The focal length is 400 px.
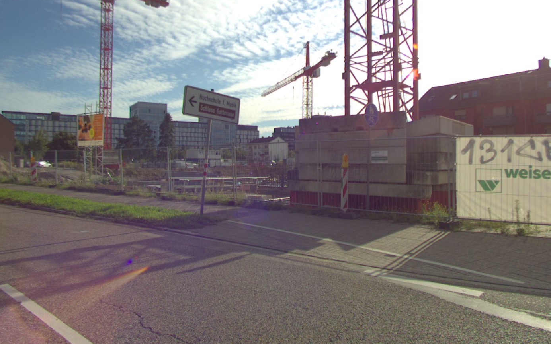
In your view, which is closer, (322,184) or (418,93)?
(322,184)

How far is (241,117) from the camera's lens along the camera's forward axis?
10519 millimetres

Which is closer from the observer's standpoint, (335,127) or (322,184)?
(322,184)

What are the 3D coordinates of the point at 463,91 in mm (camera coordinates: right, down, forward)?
(26585, -11098, 55905)

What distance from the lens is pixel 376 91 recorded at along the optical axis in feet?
49.5

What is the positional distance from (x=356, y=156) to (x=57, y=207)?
32.6 ft

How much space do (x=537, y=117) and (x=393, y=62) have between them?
43660 mm

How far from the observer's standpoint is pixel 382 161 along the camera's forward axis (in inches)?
386

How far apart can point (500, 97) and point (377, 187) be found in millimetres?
48464

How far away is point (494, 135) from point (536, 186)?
4.16ft

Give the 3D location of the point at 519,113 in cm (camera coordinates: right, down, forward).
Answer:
(3051, -709, 4961)

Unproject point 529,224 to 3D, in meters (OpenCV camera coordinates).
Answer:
(5.14, 1.03, 8.17)

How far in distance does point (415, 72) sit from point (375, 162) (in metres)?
6.40

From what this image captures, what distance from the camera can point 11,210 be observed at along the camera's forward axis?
13672 mm

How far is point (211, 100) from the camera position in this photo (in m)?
10.1

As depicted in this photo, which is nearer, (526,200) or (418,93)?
(526,200)

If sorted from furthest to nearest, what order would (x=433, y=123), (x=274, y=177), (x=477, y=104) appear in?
(x=477, y=104)
(x=274, y=177)
(x=433, y=123)

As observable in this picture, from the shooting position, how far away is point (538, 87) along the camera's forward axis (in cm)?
4886

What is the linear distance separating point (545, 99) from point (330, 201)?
46.6 m

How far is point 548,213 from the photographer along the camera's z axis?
8.07 m

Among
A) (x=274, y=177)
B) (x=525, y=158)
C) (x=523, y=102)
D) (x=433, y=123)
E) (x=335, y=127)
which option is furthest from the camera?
(x=523, y=102)

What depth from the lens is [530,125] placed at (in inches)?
1935

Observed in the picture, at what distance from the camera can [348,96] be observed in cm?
1438
